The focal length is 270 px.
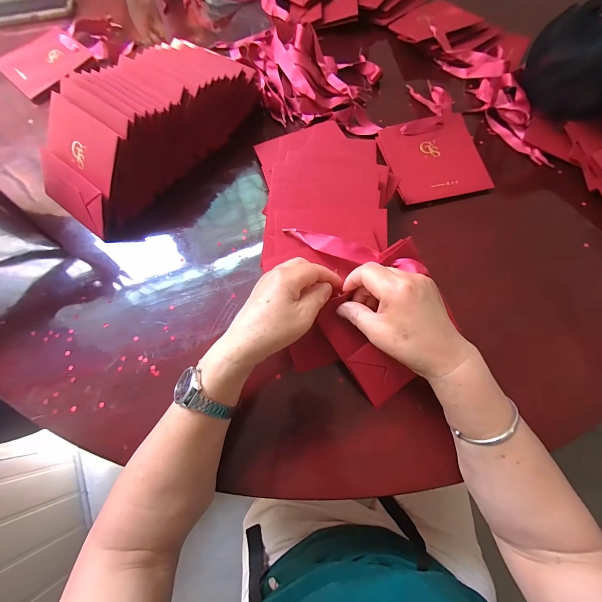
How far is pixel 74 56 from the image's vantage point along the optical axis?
517mm

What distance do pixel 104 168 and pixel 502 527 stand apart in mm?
571

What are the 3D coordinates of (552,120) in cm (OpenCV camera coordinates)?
(41.4, -29.8, 44.6)

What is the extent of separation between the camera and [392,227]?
0.417 metres

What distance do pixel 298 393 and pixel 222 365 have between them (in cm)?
15.4

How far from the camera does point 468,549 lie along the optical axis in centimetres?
43.1

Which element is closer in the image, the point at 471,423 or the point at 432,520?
the point at 471,423

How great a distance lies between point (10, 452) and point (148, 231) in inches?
30.84

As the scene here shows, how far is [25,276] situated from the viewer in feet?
1.510

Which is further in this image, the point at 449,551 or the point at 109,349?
the point at 449,551

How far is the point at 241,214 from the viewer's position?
1.853 feet

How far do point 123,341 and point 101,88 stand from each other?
0.326 metres

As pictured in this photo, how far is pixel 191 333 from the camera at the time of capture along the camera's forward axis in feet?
1.075

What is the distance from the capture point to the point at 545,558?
221 millimetres

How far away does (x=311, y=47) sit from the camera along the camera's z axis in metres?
0.474

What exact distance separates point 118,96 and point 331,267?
34.5cm

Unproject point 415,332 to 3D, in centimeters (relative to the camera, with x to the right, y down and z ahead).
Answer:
(9.4, 2.6, 22.2)

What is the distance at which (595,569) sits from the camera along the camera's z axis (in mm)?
198

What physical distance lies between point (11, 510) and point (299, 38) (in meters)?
1.315

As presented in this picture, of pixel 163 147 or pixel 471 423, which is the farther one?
pixel 163 147

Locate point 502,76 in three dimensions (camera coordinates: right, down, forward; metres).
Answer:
(0.345, -0.384, 0.463)

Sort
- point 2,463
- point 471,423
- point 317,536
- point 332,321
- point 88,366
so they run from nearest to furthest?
1. point 471,423
2. point 332,321
3. point 88,366
4. point 317,536
5. point 2,463

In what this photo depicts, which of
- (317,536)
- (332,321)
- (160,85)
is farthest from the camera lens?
(317,536)
